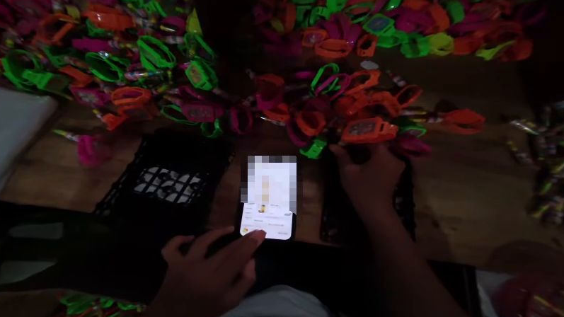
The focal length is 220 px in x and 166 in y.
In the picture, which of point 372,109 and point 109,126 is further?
point 372,109

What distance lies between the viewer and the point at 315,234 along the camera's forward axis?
11.86 inches

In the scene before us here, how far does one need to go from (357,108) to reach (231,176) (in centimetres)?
22.8

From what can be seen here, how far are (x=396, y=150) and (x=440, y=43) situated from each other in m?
0.275

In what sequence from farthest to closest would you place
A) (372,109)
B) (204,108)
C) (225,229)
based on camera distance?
(372,109) > (204,108) > (225,229)

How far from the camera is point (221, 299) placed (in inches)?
8.55

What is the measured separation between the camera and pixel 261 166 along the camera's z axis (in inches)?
12.86

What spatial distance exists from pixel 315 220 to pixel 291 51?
1.194 ft

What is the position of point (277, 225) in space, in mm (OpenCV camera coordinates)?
(-7, 117, 291)

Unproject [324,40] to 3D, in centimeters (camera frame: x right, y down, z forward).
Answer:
(7.2, -27.1, 39.6)

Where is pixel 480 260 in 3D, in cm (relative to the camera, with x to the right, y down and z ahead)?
(26.5, 18.1, 33.4)

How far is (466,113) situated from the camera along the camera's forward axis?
0.380 metres

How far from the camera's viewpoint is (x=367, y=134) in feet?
0.846

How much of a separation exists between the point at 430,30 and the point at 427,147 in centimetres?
29.1

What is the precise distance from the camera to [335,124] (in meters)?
0.336

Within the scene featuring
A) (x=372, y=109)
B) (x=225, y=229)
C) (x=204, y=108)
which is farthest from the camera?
(x=372, y=109)

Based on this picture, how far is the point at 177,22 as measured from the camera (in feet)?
1.018

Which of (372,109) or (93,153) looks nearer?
(93,153)

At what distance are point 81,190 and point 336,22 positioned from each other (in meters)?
0.543

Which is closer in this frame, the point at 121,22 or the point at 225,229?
the point at 225,229

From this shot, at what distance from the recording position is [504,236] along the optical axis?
0.351 meters

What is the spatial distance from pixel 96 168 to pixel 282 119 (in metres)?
0.285

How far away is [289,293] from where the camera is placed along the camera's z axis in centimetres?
30.5
